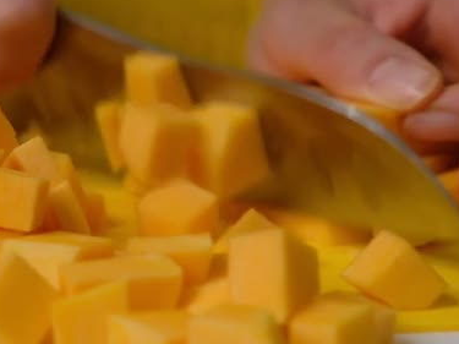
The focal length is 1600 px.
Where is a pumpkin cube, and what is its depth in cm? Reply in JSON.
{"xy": [134, 271], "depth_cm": 44.1}
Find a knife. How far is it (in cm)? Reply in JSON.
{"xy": [291, 130], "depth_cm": 52.2}
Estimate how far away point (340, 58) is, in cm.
54.5
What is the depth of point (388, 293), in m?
0.460
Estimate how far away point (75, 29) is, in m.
0.540
